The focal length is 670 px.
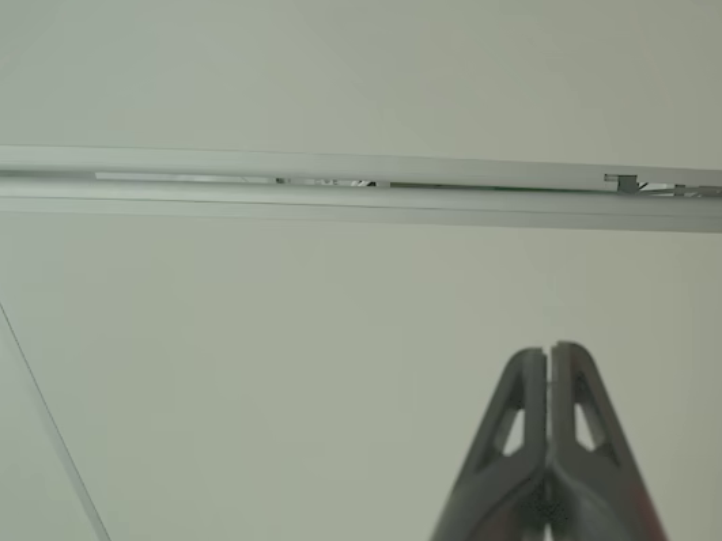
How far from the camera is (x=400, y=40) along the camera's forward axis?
68.0 centimetres

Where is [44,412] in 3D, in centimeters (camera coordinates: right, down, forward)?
(-44.8, 20.9, 111.4)

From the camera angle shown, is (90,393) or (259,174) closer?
(259,174)

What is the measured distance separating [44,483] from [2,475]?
73 millimetres

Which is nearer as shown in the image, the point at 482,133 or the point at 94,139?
the point at 482,133

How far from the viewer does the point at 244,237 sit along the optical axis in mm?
852

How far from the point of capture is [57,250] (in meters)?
0.949

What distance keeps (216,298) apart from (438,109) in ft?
1.257

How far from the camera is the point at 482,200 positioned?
73.3 centimetres

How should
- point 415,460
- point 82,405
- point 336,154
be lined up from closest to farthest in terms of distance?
point 336,154 < point 415,460 < point 82,405

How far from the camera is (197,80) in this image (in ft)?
2.535

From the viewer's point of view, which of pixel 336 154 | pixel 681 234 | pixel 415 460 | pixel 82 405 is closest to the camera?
pixel 681 234

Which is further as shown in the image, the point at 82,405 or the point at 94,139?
the point at 82,405

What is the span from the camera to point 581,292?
0.737 meters

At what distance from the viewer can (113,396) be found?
1054 mm

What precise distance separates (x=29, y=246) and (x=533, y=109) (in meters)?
0.656

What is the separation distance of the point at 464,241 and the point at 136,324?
461 mm

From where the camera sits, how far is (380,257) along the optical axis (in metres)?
0.804

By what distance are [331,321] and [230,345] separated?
151mm

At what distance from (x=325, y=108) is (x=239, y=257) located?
22.6 centimetres

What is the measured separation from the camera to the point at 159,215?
874 mm

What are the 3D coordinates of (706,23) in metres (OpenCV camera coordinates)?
(0.313, -0.232, 0.572)

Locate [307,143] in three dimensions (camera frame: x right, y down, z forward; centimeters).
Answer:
(-5.2, -13.7, 76.8)
